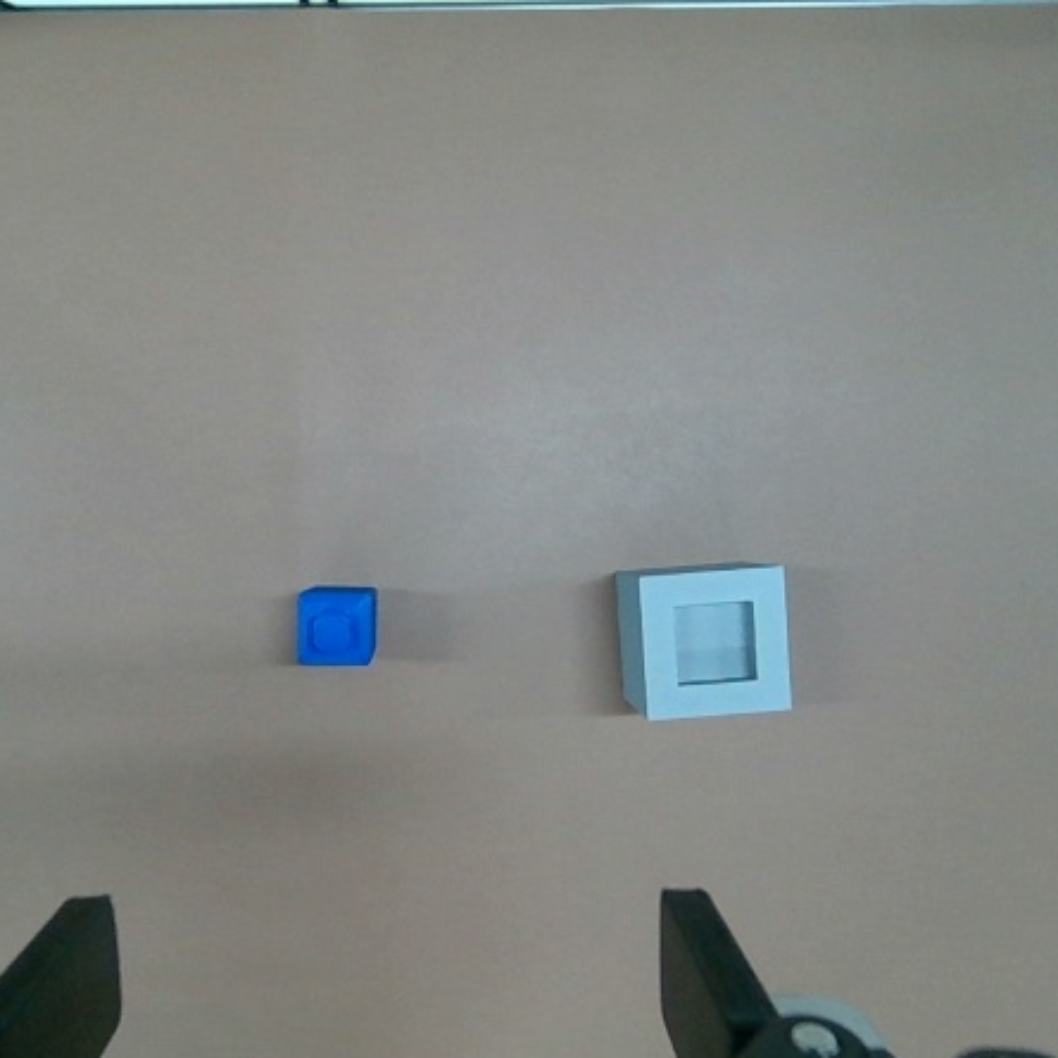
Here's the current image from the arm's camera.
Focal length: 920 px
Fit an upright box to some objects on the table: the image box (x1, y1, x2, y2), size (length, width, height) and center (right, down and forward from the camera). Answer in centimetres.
1. small blue cube: [297, 585, 378, 666], [4.8, 4.5, 7.6], [-12.2, 6.0, 59.5] cm
2. light blue square block: [616, 563, 792, 720], [9.7, 9.2, 8.0], [10.8, 6.9, 61.3] cm

